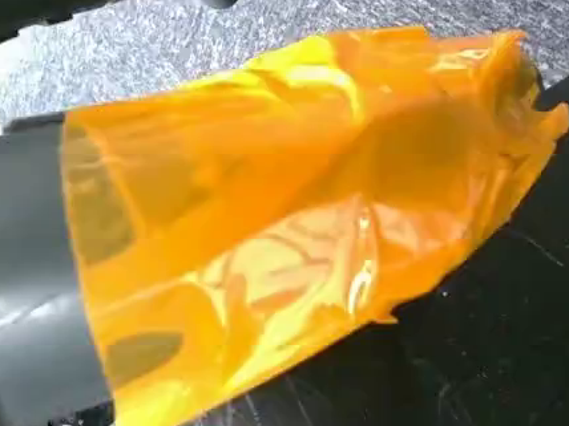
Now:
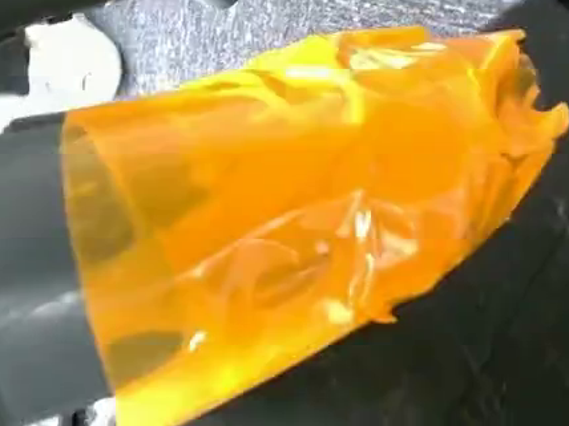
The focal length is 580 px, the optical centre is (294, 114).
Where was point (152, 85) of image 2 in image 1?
out of view
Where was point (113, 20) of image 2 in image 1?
out of view
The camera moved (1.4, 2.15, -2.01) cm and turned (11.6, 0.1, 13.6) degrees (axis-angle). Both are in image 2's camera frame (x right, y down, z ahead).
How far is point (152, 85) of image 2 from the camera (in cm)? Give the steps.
In image 1: out of view, so can't triangulate
Depth by eye ≈ 86.3 cm
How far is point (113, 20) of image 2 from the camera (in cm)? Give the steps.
In image 1: out of view, so can't triangulate
Depth by eye ≈ 90.6 cm
